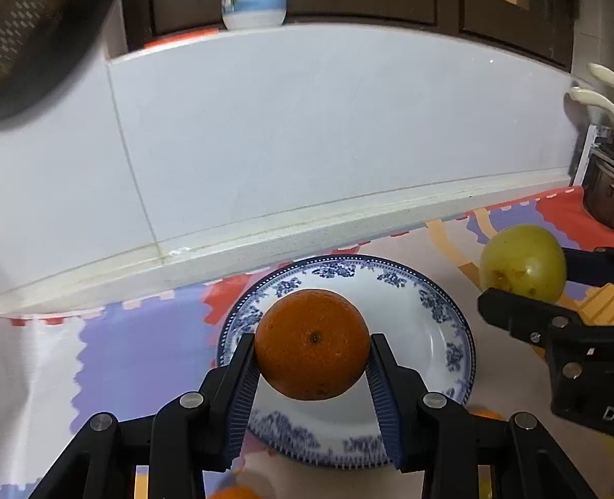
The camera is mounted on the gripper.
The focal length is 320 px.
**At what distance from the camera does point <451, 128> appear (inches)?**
12.7 inches

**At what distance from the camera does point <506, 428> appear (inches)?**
2.4 inches

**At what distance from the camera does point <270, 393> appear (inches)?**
8.6 inches

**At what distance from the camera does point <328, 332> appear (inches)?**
3.7 inches

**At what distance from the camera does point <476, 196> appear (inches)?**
15.0 inches

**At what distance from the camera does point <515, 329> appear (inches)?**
4.3 inches

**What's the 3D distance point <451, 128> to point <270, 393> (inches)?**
13.2 inches

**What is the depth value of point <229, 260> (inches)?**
12.4 inches

